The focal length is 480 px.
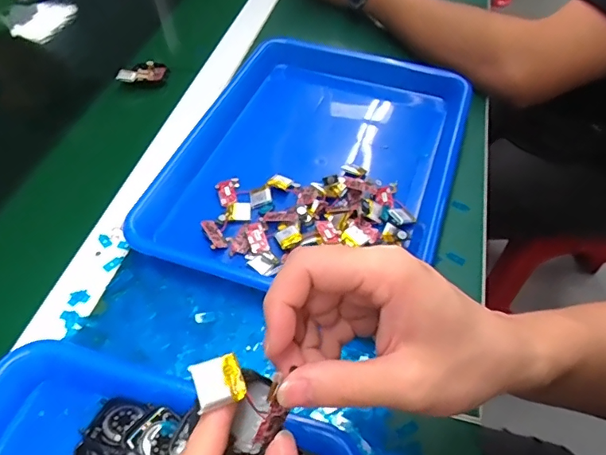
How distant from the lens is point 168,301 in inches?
14.94

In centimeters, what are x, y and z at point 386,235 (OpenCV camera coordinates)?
(7.1, 0.7, 40.9)

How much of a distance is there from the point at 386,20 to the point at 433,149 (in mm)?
221

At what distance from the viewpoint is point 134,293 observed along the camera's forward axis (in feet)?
1.267

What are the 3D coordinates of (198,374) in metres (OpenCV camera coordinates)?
(-0.044, 0.061, 0.200)

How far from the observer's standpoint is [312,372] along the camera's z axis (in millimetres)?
213

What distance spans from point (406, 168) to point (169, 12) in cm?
103.3

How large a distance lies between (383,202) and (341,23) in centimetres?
35.1

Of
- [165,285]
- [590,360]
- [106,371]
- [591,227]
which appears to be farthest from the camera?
[591,227]

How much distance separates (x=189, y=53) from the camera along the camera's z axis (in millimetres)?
1463

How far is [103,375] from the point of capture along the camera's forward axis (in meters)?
0.323

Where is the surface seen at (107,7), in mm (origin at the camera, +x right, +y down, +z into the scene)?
(-804, -906, 1966)

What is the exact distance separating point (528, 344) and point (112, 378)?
0.849 ft

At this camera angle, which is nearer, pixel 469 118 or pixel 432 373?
pixel 432 373

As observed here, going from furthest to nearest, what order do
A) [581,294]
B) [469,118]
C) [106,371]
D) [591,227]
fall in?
[581,294], [591,227], [469,118], [106,371]

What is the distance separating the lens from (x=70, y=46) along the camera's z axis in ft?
7.033

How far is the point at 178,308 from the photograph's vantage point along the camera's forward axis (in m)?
0.375

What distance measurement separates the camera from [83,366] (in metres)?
0.326

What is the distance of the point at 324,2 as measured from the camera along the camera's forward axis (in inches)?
27.16

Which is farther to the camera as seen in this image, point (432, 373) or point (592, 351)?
point (592, 351)

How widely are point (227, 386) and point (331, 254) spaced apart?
2.83 inches

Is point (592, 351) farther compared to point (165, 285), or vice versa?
point (165, 285)

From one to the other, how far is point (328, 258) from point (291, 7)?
2.042ft
